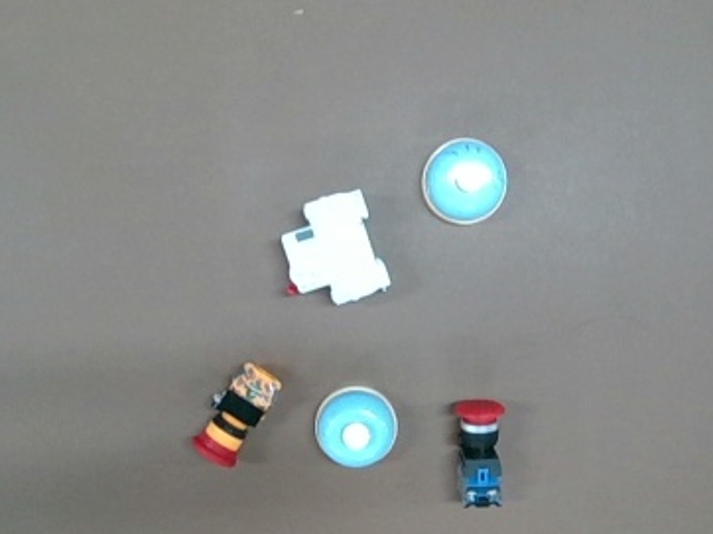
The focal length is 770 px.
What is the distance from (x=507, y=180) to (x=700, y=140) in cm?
15.4

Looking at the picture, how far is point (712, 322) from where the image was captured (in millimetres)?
591

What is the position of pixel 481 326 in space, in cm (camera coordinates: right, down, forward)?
(9.9, 4.7, 59.5)

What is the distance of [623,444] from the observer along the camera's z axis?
1.947 ft

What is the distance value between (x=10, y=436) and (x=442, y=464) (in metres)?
0.34

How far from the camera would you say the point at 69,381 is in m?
0.60

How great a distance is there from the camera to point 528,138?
1.942ft

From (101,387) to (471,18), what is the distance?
40.2 cm

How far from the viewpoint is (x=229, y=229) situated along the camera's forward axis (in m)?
0.60

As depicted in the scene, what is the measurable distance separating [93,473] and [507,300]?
0.35 m

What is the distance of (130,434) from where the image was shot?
0.60 m

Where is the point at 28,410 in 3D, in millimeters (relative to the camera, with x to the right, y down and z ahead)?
(-256, 113, 600)

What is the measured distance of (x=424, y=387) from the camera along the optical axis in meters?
0.60

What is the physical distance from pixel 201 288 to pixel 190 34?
0.19 meters

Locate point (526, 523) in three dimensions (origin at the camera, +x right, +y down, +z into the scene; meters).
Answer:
(0.138, 0.208, 0.596)

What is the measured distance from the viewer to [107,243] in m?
0.60

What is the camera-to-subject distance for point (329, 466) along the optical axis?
599 millimetres

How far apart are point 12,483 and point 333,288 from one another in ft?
0.99
